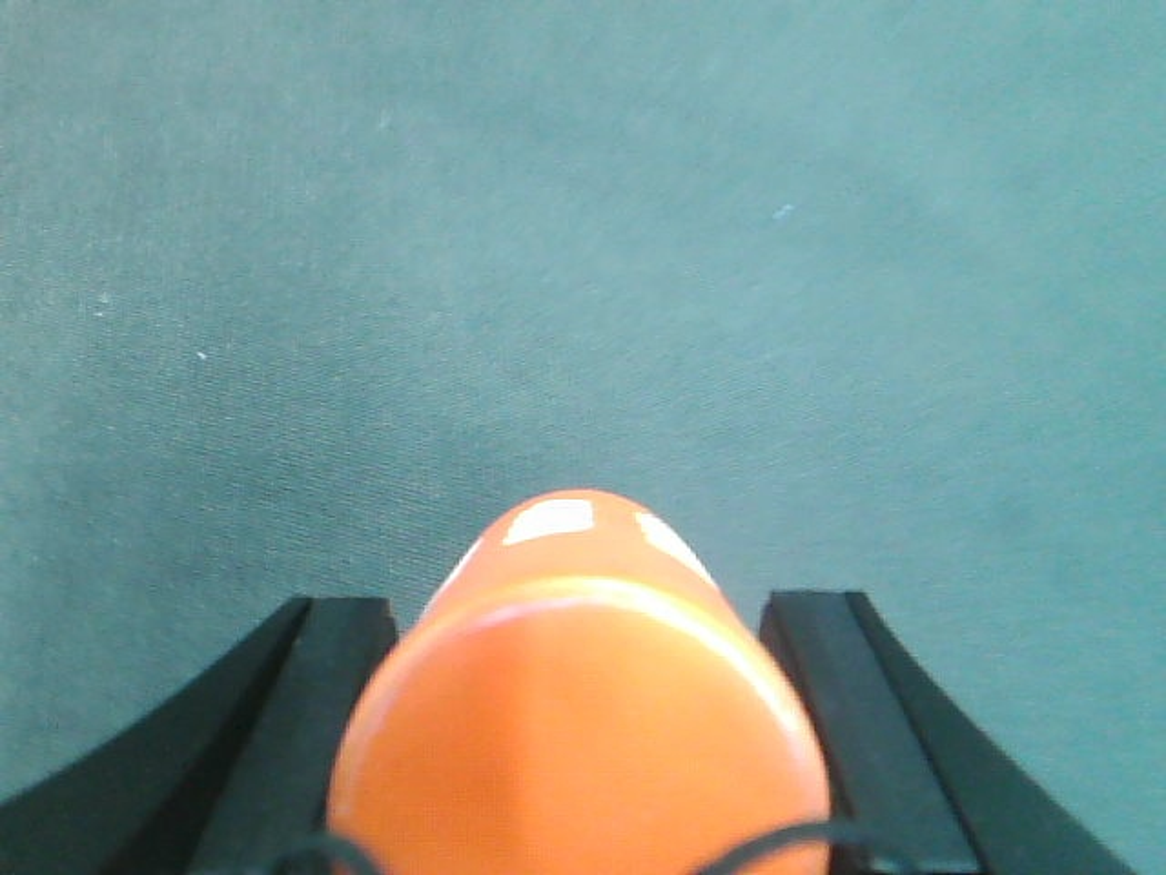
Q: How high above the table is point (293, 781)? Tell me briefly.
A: It's 7.4 inches up.
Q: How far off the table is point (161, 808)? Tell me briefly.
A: Its height is 7.8 inches.
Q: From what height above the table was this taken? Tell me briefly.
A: The camera is at 10.8 inches.
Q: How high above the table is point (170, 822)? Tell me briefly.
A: It's 7.7 inches up.
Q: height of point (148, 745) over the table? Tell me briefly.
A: It's 7.5 inches up.
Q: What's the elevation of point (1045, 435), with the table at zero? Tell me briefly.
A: Its height is 0.0 inches.
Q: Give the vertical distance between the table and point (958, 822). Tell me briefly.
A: Its height is 7.8 inches.
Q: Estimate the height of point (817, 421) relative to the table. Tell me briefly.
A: It's 0.0 inches up.
